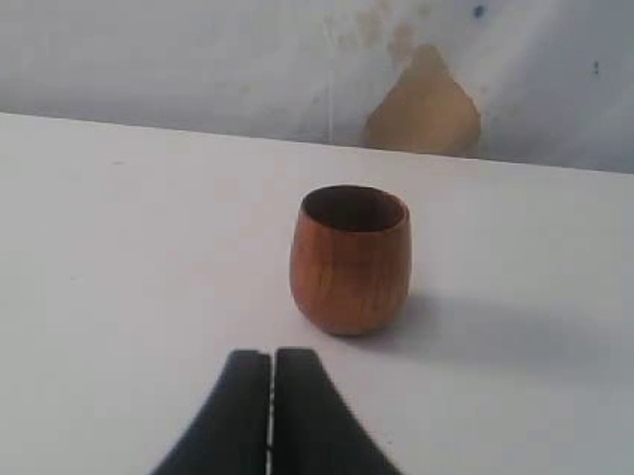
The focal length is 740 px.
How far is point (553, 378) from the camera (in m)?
0.435
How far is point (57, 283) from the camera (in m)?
0.503
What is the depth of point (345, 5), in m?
0.711
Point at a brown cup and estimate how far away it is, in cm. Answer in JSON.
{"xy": [349, 264], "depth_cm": 42.4}
